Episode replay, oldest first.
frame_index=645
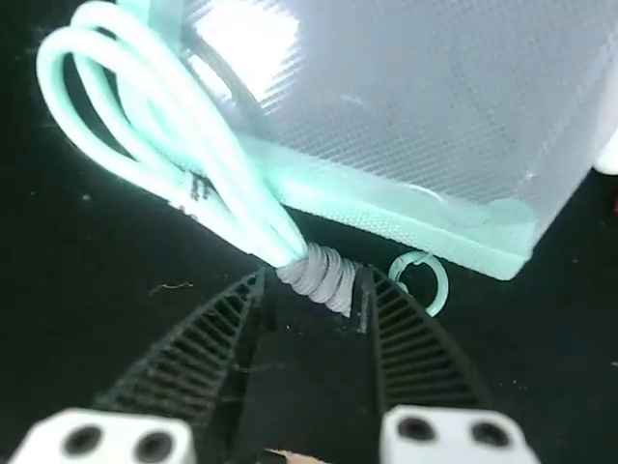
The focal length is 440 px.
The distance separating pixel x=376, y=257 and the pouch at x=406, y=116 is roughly five centimetres.
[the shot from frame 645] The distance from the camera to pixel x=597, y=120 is thirteen centimetres.
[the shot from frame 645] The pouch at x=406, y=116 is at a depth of thirteen centimetres.
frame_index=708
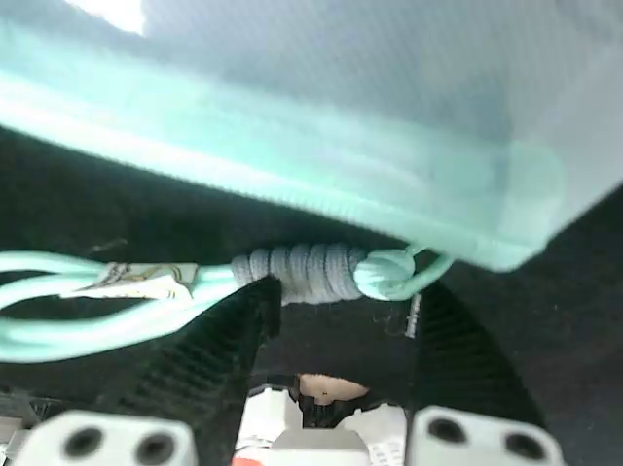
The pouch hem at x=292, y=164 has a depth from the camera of ten centimetres.
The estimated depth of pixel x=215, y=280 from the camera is thirteen centimetres.
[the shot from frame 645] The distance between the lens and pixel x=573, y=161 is fourteen centimetres.
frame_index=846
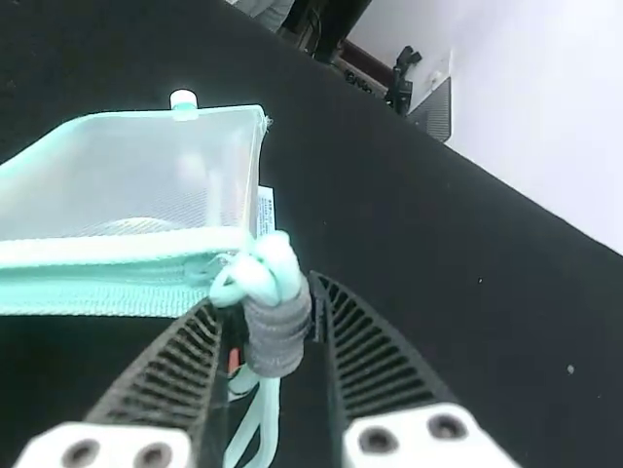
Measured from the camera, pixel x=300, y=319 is twelve centimetres away.
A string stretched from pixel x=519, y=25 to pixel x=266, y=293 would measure one hundred fifteen centimetres.
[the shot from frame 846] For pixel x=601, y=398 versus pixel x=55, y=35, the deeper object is pixel x=601, y=398.
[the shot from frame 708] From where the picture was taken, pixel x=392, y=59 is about eight centimetres away.
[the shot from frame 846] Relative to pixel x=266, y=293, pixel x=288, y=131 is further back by twenty-nine centimetres.
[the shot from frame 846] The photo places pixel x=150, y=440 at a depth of seven centimetres.
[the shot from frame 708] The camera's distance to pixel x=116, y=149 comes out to ten centimetres.
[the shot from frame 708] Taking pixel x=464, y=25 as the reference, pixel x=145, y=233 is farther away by five centimetres.
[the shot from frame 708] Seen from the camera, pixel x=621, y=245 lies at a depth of twelve centimetres.
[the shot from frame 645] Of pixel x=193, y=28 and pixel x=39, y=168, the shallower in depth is pixel x=193, y=28.
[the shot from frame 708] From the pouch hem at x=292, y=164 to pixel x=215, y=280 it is five centimetres.
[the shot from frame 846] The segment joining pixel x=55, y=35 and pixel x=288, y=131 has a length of nineteen centimetres.
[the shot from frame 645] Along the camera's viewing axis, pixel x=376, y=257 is fifteen centimetres out.
